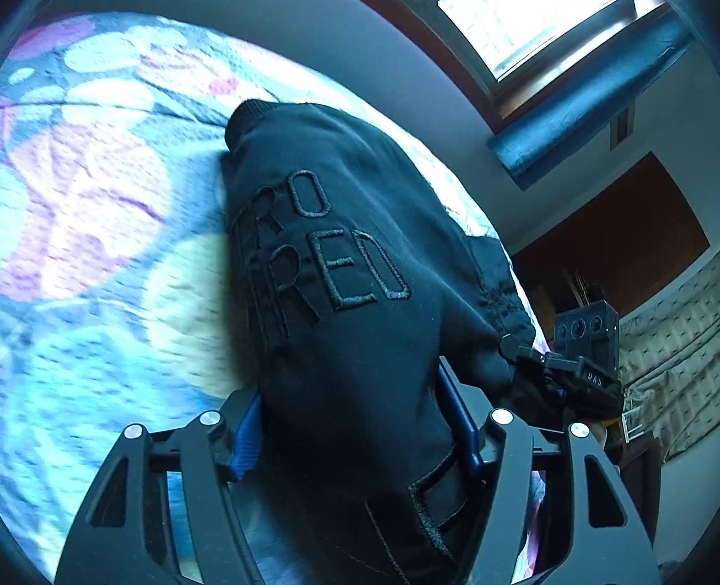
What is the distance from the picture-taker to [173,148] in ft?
0.51

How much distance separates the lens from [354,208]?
12.6 centimetres

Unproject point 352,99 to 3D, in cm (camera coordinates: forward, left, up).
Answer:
(41.7, 1.3, 34.4)

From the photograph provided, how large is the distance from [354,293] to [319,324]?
0.02 meters

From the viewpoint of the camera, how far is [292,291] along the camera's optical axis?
0.342 ft

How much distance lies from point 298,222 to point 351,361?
0.203 feet

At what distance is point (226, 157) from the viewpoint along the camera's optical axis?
0.624ft

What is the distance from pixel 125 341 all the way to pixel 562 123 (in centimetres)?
128.5

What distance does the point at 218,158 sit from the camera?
0.18m

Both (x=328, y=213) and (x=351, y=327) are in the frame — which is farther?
(x=328, y=213)

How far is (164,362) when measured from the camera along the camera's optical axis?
0.10 metres

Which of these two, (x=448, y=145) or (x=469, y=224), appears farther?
(x=448, y=145)

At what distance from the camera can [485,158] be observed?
1.02 m

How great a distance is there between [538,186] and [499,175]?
1.413 ft

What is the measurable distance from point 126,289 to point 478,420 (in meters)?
0.16

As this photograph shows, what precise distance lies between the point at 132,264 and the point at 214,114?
0.17 meters

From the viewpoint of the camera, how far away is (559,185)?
1392 millimetres

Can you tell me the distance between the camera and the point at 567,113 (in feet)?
2.29

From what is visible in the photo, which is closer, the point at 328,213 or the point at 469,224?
the point at 328,213

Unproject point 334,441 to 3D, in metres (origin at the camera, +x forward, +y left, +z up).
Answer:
(0.085, 0.008, -0.050)

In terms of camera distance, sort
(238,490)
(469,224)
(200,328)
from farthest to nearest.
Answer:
1. (469,224)
2. (200,328)
3. (238,490)

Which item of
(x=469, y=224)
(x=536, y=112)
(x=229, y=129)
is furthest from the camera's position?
(x=536, y=112)

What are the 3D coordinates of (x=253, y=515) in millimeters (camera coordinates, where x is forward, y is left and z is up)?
(91, 48, -102)
